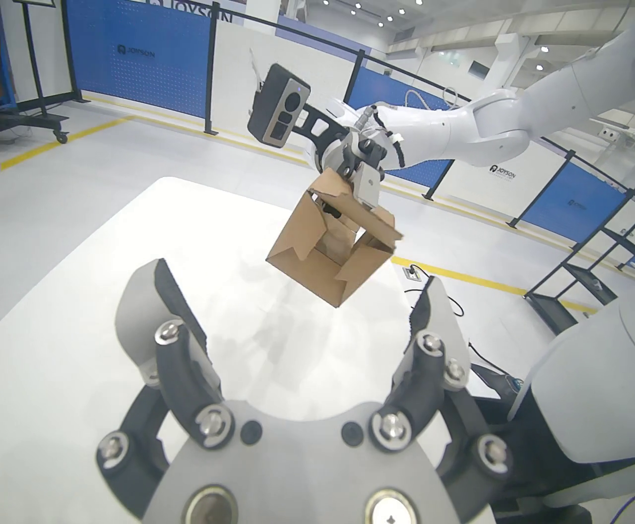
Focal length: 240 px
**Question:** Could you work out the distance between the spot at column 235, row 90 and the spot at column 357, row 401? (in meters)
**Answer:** 3.086 meters.

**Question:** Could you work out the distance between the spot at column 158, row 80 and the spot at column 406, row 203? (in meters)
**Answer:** 3.050 meters.

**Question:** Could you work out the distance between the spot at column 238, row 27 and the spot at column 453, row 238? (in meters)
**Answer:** 2.942 meters.

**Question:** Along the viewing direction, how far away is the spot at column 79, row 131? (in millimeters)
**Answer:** 1940 millimeters.

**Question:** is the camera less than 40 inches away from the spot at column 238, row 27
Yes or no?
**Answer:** No.

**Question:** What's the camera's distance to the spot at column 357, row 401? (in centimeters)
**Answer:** 30.4 centimeters.

